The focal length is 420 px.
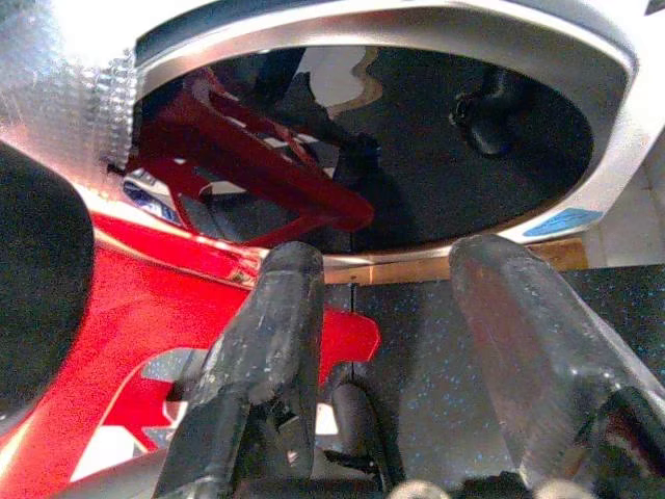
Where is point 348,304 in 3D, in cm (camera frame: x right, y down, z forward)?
(2.6, 10.3, 70.4)

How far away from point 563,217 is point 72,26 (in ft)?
1.749

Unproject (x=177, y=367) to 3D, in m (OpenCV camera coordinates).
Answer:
(-0.268, 0.213, 0.708)

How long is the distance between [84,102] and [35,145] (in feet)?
0.199

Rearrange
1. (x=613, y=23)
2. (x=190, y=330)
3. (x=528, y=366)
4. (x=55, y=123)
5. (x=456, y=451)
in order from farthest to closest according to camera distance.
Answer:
1. (x=456, y=451)
2. (x=190, y=330)
3. (x=55, y=123)
4. (x=613, y=23)
5. (x=528, y=366)

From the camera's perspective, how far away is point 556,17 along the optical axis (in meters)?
0.204

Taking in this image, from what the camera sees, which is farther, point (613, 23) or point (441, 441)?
point (441, 441)

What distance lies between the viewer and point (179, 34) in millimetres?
235

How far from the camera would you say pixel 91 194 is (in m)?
0.325

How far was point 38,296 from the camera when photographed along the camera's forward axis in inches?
9.73

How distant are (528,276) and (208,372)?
54 millimetres

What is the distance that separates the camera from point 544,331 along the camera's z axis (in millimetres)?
62

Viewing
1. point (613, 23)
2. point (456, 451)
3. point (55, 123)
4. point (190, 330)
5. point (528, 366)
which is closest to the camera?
point (528, 366)

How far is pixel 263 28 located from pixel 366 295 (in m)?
0.511

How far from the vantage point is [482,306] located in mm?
81

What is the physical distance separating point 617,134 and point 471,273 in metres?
0.297

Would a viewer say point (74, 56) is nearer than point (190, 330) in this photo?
Yes

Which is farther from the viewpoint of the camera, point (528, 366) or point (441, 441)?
point (441, 441)

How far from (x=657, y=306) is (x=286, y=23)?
1.894 feet

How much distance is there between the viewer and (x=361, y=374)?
2.170 ft

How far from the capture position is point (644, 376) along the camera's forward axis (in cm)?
5.6

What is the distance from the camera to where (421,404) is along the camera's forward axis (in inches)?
23.58

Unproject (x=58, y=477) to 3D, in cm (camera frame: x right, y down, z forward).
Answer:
(-20.8, 17.8, 31.2)
